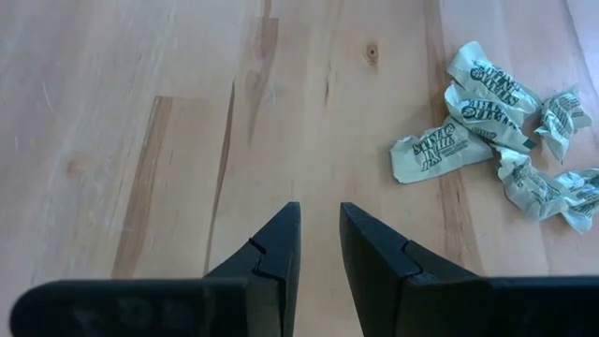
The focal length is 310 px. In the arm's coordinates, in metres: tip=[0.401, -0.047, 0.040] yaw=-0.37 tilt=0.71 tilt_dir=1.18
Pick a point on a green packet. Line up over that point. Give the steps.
Green packet: at (488, 116)
Where the gripper would land: (316, 236)
Error right in the picture ≈ 0.098 m
Error up in the picture ≈ 0.065 m
Picture right, in the arm's axes = (cos(yaw), sin(yaw)) = (cos(-0.37), sin(-0.37)) = (0.932, -0.362)
Picture up, in the arm's axes = (-sin(yaw), cos(yaw)) = (0.362, 0.932)
Move = error right * picture right + error up * picture up = 0.098 * (0.932, -0.362) + 0.065 * (0.362, 0.932) = (0.115, 0.025) m
Target = tip + move = (0.401, -0.047) + (0.115, 0.025) = (0.516, -0.022) m
Length of the move = sqrt(0.115^2 + 0.025^2) = 0.118 m
Already lined up (within 0.02 m)? 0.118 >= 0.02, so no
